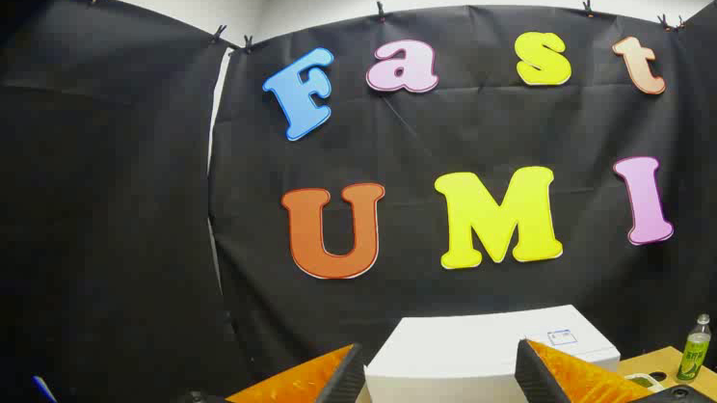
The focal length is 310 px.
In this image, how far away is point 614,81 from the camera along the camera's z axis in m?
0.650

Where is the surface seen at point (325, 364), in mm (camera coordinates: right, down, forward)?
(-21, 84, 125)

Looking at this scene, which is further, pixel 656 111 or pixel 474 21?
pixel 474 21

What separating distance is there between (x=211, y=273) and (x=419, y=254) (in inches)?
24.35

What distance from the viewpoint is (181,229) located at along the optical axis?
0.787 meters

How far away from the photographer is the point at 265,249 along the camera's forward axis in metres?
0.862

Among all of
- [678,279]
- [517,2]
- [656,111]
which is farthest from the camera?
[517,2]

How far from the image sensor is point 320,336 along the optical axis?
2.611 feet

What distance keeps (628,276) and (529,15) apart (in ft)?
3.368

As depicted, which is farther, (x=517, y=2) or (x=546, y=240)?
(x=517, y=2)

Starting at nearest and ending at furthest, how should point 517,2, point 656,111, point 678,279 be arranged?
1. point 678,279
2. point 656,111
3. point 517,2

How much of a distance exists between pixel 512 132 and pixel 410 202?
0.361 metres

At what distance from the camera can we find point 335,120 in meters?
0.882

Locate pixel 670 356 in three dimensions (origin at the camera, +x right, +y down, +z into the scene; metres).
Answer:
(0.738, 0.456, 0.367)

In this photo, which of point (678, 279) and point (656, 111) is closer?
point (678, 279)

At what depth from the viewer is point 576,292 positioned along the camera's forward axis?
24.84 inches

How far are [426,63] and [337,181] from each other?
0.484 metres

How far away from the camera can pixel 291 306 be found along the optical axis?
82.3 centimetres

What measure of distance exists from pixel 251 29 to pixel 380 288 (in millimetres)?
1265

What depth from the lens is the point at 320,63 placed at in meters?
0.919

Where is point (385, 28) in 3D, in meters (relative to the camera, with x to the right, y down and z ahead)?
(0.045, -0.664, 0.897)

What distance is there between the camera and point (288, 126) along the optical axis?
91.3 cm

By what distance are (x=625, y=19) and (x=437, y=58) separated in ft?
2.700
